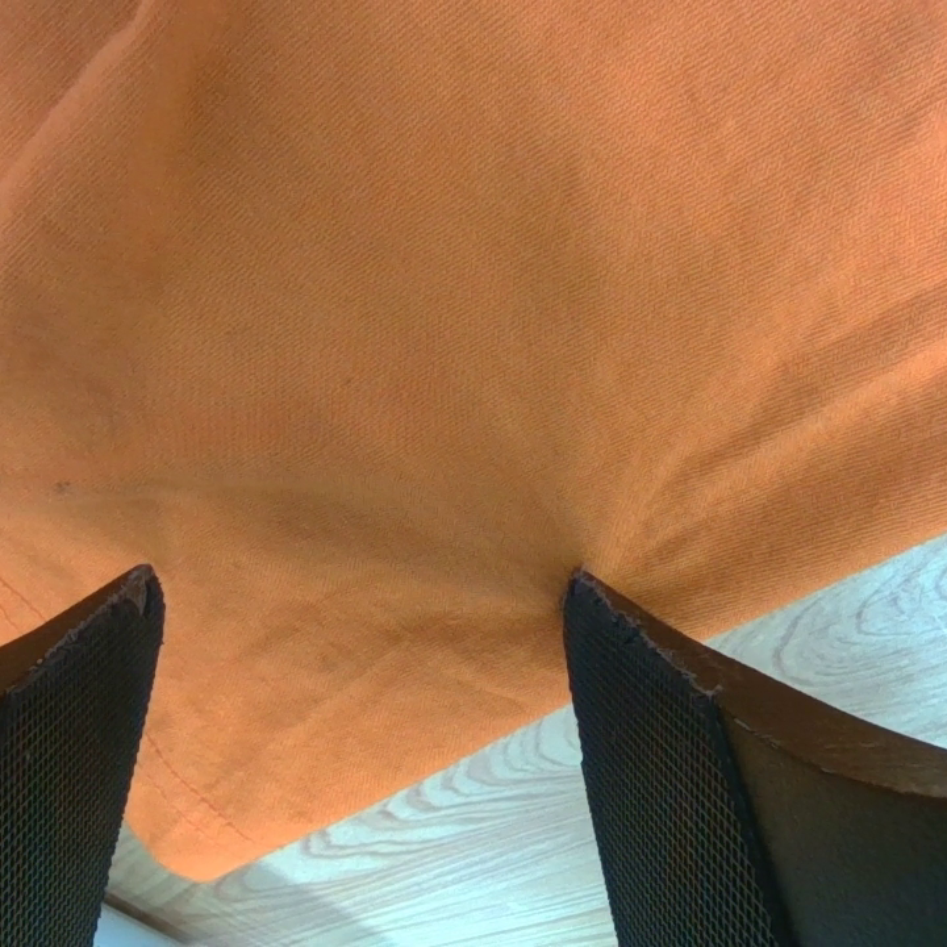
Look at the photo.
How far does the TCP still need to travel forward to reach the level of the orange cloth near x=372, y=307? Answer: 0.017 metres
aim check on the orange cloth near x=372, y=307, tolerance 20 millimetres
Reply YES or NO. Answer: NO
